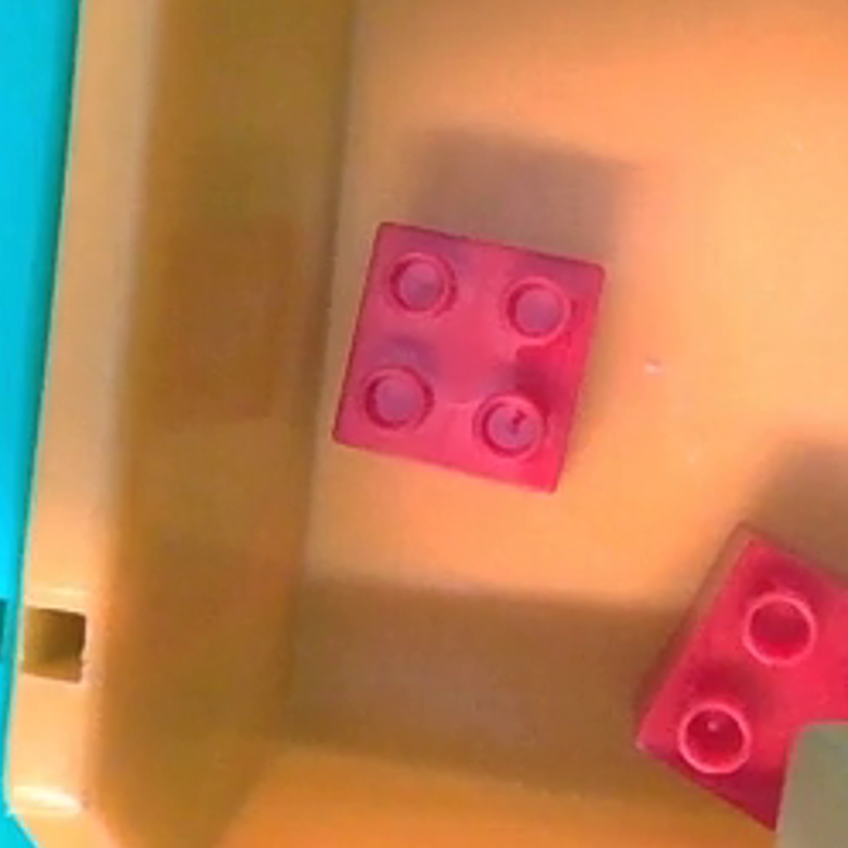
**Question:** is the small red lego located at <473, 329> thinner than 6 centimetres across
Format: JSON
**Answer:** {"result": true}

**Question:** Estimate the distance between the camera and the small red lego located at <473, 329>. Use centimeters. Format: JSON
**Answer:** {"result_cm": 18.3}

